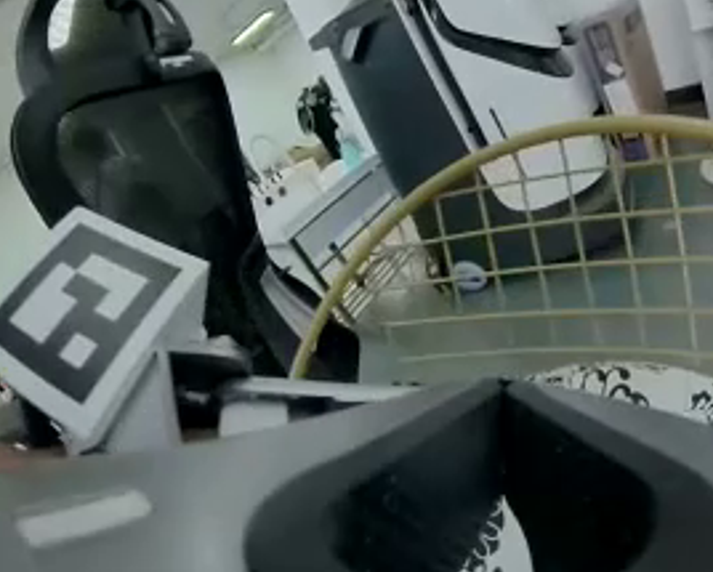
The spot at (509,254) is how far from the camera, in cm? 122.6 centimetres.
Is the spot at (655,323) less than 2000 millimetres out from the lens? Yes.
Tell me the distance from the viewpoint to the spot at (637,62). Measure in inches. 44.2 inches.
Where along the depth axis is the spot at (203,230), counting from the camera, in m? 0.673 metres.
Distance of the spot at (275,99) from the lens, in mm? 6329 millimetres.
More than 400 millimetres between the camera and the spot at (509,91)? Yes.
